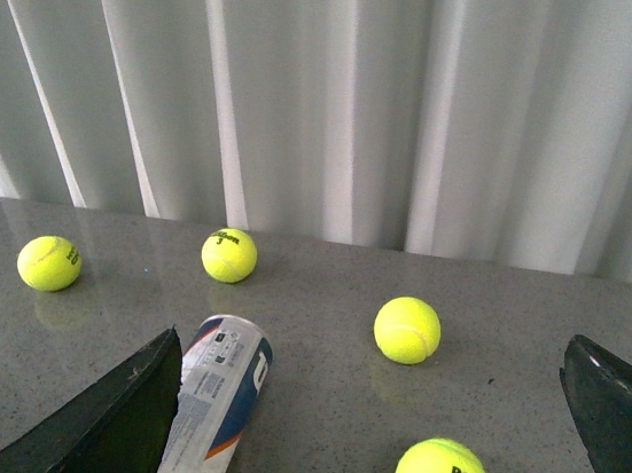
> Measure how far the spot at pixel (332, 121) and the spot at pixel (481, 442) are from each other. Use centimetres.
~42 cm
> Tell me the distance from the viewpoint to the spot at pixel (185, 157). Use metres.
~0.72 m
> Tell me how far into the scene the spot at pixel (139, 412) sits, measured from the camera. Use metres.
~0.08 m
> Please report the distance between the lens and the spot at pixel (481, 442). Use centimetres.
~39 cm
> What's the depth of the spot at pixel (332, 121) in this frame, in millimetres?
~610 mm
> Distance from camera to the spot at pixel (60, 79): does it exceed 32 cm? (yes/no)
yes
